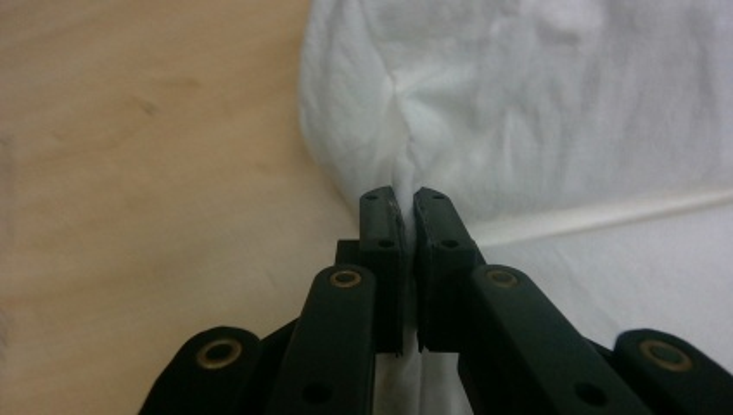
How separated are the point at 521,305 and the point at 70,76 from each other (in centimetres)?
21.4

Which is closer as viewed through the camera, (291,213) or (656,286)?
(656,286)

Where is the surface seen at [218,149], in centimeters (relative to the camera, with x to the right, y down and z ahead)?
(-5.7, -2.2, 14.4)

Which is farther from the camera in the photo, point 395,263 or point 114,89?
point 114,89

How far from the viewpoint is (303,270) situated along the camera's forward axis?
0.120m

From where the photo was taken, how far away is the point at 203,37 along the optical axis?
17.0cm

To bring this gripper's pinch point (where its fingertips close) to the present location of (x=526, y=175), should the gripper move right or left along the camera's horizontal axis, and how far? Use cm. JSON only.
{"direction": "right", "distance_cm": 3.7}

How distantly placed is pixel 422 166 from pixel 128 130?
125 mm

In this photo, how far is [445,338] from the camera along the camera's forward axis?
8.3 centimetres

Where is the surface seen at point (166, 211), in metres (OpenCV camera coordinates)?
(-0.073, 0.001, 0.137)

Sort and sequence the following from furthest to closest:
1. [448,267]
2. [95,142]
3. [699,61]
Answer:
[95,142]
[699,61]
[448,267]

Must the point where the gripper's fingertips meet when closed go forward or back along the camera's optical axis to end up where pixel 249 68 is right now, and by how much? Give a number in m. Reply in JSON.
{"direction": "forward", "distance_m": 0.044}

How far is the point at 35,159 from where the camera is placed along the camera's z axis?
0.157 metres

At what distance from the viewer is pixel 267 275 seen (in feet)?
0.398

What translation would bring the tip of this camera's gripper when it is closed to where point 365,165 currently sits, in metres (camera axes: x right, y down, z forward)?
(-0.010, -0.021, 0.003)

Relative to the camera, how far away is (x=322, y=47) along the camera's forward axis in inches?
5.53

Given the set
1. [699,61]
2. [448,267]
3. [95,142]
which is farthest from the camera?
[95,142]

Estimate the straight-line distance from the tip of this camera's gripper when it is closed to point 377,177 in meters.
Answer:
0.018

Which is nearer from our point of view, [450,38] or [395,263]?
[395,263]

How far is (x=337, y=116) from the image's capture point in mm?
125

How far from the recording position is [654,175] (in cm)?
10.2

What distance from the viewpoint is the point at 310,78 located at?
0.135 meters

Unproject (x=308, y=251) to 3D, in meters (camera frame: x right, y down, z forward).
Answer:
(-0.019, 0.014, 0.122)

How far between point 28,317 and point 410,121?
0.148 meters

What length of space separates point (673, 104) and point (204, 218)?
0.154m

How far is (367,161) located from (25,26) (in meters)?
0.210
